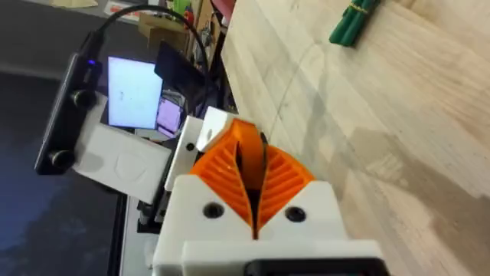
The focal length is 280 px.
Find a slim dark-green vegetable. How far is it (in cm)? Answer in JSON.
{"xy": [354, 21], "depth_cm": 31.0}
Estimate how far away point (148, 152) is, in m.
0.26
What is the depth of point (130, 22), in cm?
249.2
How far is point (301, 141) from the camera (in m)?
0.41
